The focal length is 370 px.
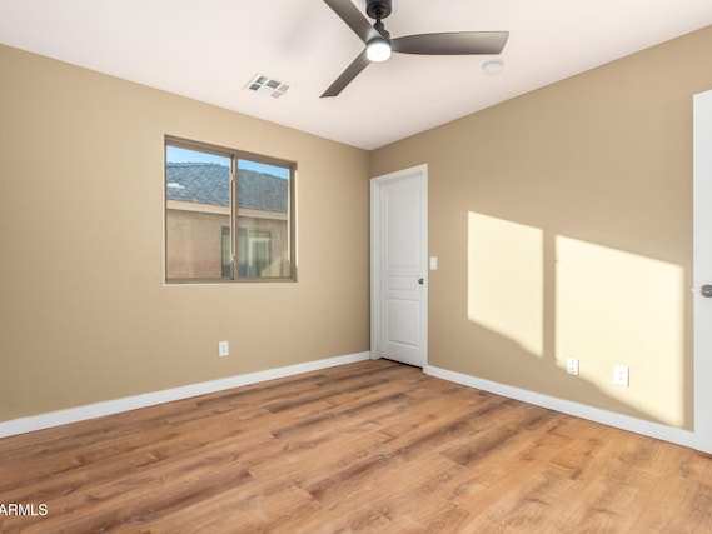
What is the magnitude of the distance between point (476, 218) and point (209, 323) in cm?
255

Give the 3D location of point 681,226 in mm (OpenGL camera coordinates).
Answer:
(1987, 245, -2271)

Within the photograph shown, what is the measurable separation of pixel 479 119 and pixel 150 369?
3501 mm

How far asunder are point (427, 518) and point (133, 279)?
8.48ft

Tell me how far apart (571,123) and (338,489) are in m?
2.89

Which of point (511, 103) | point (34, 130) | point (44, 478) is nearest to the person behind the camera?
point (44, 478)

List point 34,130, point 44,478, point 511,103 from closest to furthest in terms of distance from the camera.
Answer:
point 44,478, point 34,130, point 511,103

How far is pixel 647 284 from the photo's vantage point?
2405mm

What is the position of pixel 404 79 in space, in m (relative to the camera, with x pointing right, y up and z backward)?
(0.37, 1.42, -2.84)

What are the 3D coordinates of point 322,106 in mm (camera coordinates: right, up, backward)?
(-303, 1428, -3338)

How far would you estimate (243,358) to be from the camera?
3.46 metres

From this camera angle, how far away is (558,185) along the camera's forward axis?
284 cm

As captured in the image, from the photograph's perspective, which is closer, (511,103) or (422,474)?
(422,474)

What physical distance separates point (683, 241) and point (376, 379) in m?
2.59

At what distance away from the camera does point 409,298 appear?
13.7ft

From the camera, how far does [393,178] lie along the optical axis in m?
4.28

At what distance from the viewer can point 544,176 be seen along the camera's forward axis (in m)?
2.92

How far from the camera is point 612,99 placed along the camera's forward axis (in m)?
2.56

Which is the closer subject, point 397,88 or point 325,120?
point 397,88

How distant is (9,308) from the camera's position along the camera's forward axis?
7.95 ft

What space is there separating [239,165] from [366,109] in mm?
1296

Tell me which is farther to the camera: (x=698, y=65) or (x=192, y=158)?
(x=192, y=158)

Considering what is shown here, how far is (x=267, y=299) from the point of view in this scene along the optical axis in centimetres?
364
